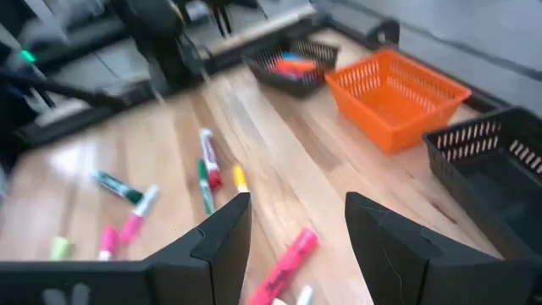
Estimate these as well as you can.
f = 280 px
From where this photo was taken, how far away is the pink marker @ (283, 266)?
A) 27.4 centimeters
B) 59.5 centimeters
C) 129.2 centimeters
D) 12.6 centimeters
A
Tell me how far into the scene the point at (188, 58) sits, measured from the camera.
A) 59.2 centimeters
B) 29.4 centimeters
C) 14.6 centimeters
A
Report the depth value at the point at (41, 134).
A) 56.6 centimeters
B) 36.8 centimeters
A
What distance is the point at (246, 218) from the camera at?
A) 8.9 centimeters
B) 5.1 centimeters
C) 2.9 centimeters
A
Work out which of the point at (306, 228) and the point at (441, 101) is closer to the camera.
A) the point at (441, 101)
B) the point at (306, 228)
B
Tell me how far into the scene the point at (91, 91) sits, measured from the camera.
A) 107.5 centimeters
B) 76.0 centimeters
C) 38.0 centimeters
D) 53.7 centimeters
D
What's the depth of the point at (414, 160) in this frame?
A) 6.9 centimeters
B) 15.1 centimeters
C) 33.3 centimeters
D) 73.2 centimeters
C
